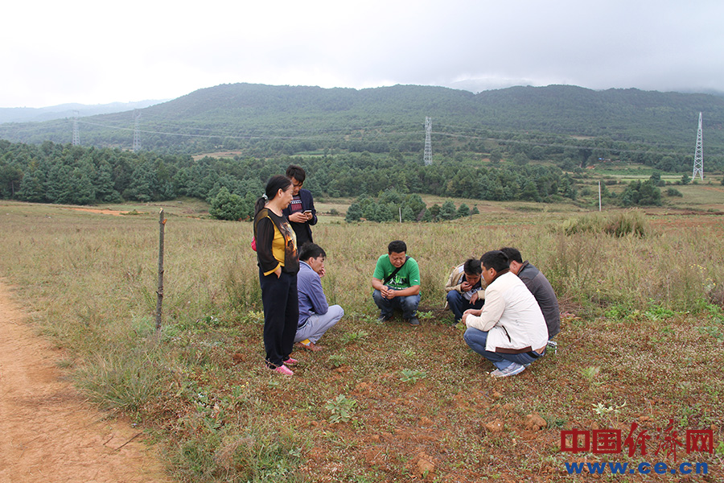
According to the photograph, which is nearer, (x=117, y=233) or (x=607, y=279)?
(x=607, y=279)

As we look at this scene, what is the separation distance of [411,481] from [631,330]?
3.75 meters

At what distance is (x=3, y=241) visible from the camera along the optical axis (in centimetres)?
1223

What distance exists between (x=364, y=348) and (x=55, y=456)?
9.53 feet

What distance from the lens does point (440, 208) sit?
5056 cm

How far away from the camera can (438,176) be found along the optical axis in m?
70.2

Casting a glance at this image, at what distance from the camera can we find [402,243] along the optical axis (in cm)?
555

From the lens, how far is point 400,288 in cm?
585

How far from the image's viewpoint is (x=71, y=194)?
194 ft

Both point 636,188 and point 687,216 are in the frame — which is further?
point 636,188

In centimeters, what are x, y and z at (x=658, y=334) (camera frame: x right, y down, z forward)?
(332, 104, 492)

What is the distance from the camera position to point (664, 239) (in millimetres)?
10047

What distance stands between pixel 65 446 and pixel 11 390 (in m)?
1.32

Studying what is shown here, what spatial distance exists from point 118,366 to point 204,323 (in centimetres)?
177

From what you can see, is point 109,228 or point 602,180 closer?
point 109,228

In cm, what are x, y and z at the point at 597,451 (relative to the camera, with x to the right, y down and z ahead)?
(156, 139, 292)

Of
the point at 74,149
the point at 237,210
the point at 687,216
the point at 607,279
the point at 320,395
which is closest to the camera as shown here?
the point at 320,395

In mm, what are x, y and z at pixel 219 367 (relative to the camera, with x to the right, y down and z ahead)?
(-1379, 1216, 4246)

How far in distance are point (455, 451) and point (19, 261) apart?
10.3 meters

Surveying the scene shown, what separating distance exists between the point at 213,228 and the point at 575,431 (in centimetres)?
1843

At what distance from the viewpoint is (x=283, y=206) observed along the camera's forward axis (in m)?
4.08

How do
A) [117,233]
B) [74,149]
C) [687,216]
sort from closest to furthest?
[117,233]
[687,216]
[74,149]

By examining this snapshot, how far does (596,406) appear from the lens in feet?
11.4
